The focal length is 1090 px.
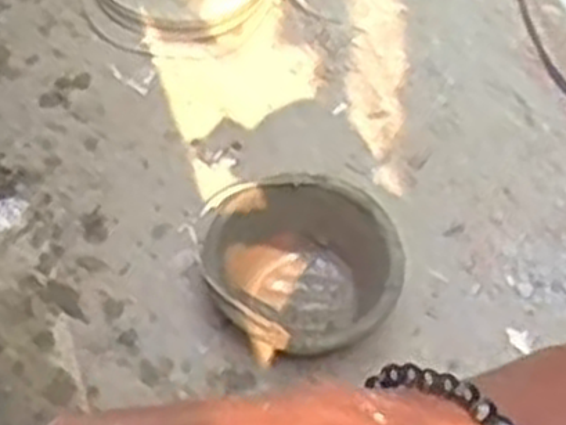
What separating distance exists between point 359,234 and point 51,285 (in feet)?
1.36

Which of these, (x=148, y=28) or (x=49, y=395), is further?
(x=148, y=28)

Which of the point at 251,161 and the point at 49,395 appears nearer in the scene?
the point at 49,395

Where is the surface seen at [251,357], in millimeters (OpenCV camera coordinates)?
(-43, 190, 1435)

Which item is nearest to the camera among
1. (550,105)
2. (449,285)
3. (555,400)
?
(555,400)

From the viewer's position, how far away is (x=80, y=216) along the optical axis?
5.039ft

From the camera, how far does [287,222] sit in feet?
4.71

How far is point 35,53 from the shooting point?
1.69m

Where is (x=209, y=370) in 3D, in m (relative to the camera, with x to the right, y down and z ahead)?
(-0.097, 0.207, 1.432)

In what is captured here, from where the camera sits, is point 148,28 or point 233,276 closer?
point 233,276

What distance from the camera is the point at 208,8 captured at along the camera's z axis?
5.518ft

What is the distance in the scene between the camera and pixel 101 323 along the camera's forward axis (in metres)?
1.44

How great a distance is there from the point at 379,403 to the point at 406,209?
128.3cm

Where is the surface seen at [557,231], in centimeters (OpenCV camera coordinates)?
(39.6, 2.7, 163.9)

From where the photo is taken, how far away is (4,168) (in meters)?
1.56

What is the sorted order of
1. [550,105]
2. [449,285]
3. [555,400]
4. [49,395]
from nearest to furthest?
[555,400]
[49,395]
[449,285]
[550,105]

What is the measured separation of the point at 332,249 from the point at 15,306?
429 mm

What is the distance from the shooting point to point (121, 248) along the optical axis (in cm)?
151.4

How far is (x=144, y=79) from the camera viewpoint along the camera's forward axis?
5.416ft

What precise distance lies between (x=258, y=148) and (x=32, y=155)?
349 millimetres

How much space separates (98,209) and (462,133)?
0.57 m

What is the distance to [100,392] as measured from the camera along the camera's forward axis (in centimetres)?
139.0

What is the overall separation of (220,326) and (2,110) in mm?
479
